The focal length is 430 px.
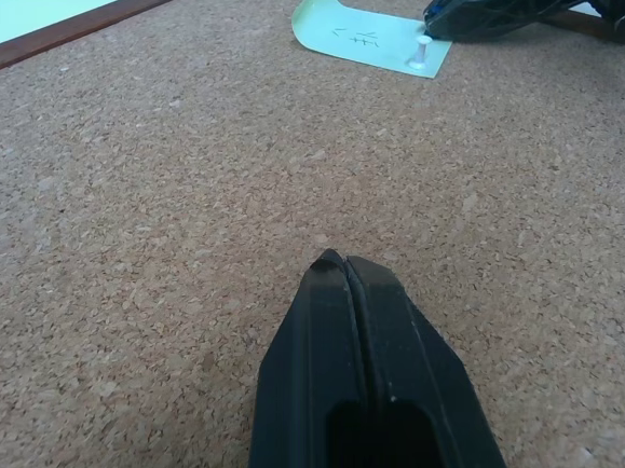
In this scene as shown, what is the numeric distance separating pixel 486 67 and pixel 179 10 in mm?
152

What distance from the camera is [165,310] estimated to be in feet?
0.329

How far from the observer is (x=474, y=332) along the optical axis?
0.098 metres

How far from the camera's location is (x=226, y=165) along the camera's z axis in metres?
0.134

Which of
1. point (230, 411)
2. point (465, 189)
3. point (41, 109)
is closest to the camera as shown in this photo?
point (230, 411)

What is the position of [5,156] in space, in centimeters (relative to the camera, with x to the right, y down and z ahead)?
(-10.1, -2.5, 13.6)

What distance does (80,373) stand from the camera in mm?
90

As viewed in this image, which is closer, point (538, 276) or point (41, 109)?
point (538, 276)

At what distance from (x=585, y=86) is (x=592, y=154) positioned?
0.152 ft

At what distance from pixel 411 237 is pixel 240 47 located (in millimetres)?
124

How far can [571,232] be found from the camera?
118mm

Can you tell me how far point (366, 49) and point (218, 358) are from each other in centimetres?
15.1

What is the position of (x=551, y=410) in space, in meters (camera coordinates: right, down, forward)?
(0.049, 0.037, 0.087)

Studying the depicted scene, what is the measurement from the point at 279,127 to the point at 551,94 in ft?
0.355

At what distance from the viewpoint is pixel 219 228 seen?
11.7 cm

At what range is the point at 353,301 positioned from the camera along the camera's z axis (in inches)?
3.14

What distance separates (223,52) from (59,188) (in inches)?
3.75

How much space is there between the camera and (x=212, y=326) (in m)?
0.098

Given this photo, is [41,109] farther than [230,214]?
Yes

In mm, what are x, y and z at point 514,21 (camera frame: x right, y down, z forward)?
(88, -93, 183)

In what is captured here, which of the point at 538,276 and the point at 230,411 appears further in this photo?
the point at 538,276

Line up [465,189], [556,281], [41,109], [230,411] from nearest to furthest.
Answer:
[230,411]
[556,281]
[465,189]
[41,109]

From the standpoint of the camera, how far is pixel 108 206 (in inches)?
4.81
